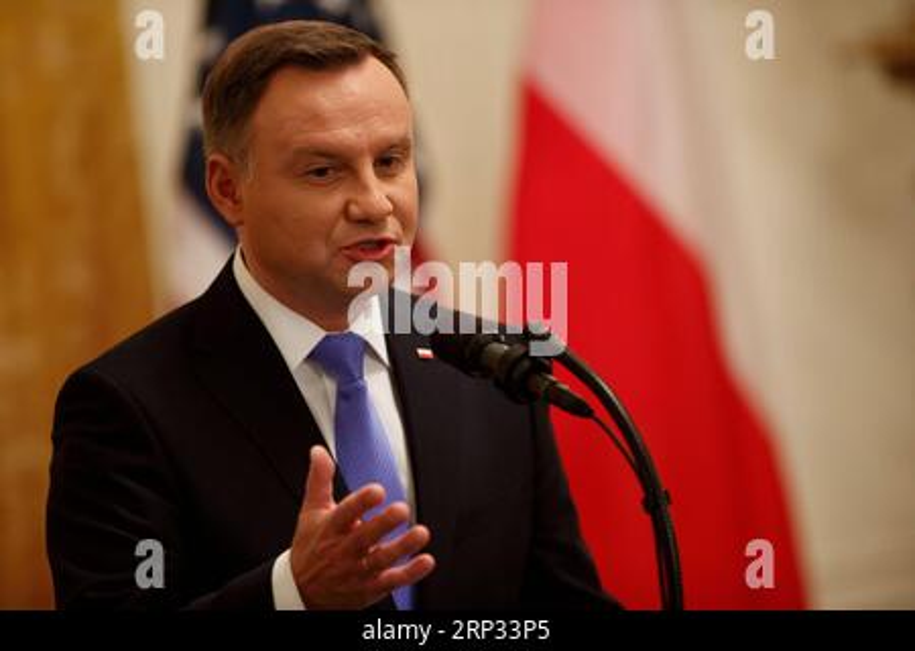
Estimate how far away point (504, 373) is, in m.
4.91
